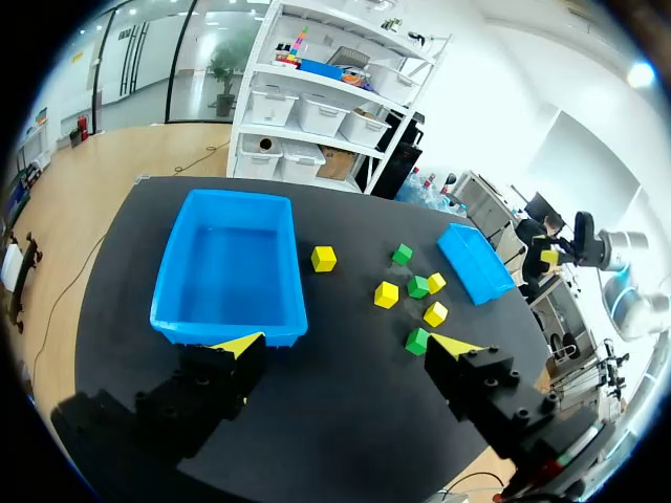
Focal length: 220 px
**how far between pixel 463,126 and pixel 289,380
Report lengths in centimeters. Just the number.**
267.2

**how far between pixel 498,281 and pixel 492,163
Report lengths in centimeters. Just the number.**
266.4

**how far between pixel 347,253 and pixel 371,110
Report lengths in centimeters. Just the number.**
178.4

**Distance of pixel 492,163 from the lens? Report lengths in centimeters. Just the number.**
229.9

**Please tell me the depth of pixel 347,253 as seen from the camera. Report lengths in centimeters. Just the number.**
42.2

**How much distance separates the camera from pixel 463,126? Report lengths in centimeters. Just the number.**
187.8

